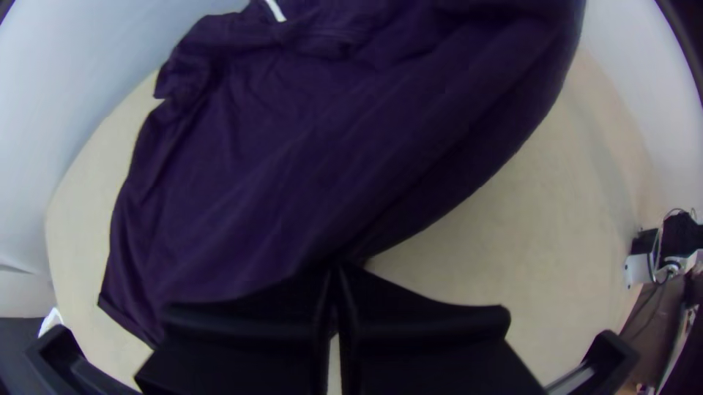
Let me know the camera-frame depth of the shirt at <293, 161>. 215 mm
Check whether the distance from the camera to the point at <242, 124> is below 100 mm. No
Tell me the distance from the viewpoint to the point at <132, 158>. 234 mm
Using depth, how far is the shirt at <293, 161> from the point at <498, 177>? 198 mm
